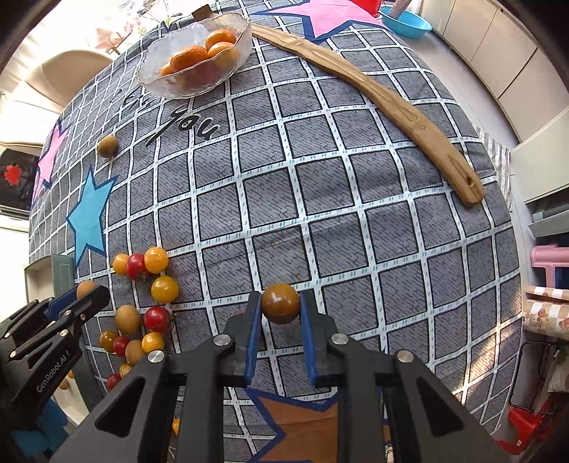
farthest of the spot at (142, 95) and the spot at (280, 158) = The spot at (142, 95)
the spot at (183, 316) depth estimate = 15.1 centimetres
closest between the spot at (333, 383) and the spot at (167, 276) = The spot at (333, 383)
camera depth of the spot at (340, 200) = 14.2 centimetres
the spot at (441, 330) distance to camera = 11.8 centimetres
